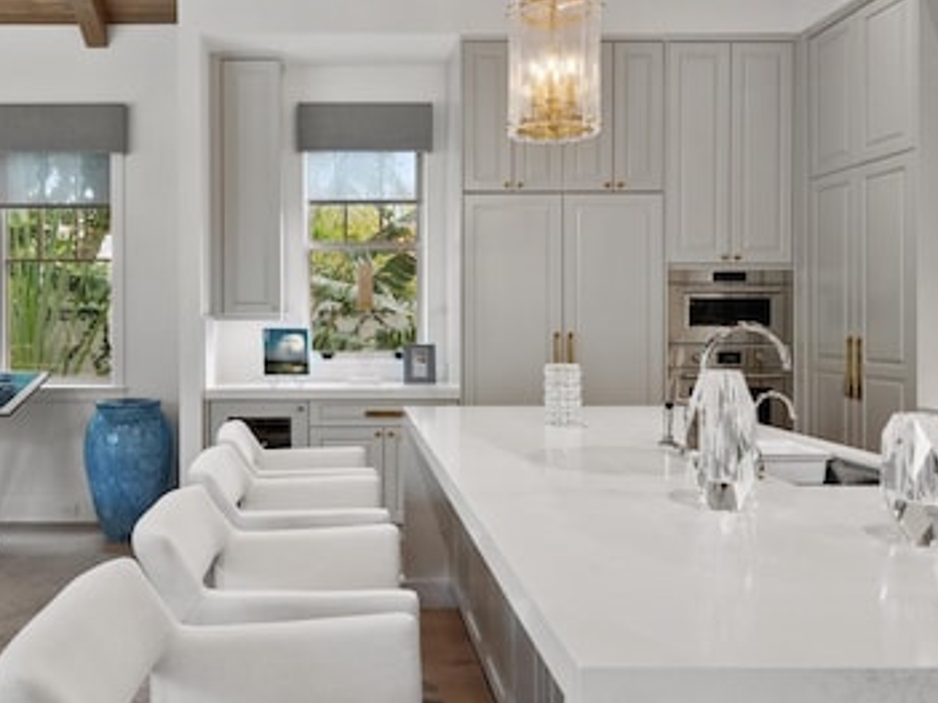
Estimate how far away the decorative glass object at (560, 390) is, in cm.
309.8
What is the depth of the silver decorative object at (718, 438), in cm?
169.1
